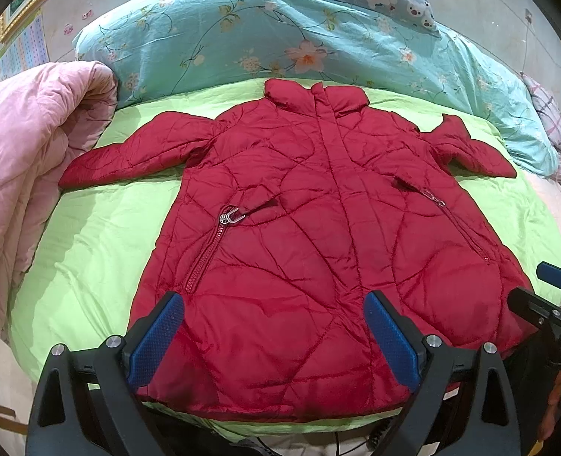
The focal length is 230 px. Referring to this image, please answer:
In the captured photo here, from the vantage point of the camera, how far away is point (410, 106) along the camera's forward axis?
0.547m

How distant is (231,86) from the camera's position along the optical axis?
52.3cm

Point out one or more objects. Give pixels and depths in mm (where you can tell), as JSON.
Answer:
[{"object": "red quilted puffer jacket", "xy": [307, 252], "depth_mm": 257}, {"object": "pink quilt", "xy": [35, 151]}]

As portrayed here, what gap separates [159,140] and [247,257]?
0.283 metres

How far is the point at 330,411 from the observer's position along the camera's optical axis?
5.94 inches

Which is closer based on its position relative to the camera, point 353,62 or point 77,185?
point 77,185

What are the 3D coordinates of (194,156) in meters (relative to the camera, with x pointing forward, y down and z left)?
(0.351, -0.119, 0.143)

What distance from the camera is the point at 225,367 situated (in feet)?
0.533

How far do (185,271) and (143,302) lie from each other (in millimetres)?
60

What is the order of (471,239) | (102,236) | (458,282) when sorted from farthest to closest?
(102,236), (471,239), (458,282)

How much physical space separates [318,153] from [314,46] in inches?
13.60

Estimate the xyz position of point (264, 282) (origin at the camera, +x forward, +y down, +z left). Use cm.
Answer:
(23.4, 5.6, 1.6)

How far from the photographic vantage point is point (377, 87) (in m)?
0.558

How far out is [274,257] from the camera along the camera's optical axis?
252mm

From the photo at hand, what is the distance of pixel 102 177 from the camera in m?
0.356

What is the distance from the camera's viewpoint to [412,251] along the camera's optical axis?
246 mm

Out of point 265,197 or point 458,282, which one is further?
point 265,197

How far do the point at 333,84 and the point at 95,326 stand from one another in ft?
2.420
